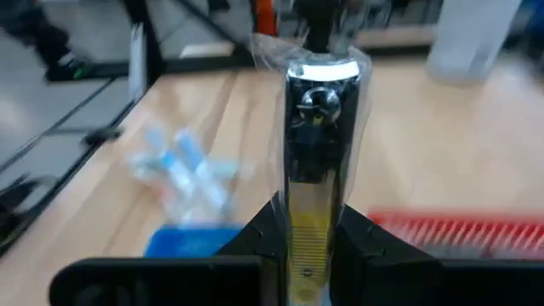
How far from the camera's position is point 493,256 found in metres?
0.20

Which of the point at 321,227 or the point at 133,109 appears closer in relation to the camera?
the point at 321,227

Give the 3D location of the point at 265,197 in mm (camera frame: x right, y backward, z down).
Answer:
(-9, -315, 49)

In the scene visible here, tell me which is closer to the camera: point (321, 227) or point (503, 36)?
point (321, 227)

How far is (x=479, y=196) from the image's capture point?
288mm

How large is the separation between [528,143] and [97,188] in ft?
1.82

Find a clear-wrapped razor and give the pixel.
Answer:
[314, 127]

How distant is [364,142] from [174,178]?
10.02 inches

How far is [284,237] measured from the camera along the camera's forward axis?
0.07 metres

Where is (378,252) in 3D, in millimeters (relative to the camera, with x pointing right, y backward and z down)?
(23, -59, 21)

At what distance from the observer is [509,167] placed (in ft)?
1.04

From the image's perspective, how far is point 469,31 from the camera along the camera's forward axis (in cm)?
43.7

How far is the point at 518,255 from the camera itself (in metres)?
0.20

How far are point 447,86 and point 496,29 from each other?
10.2cm

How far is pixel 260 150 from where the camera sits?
381 mm

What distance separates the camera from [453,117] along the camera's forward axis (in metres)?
0.40

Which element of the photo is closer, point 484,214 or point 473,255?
point 473,255

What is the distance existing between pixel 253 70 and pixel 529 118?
1.573 ft
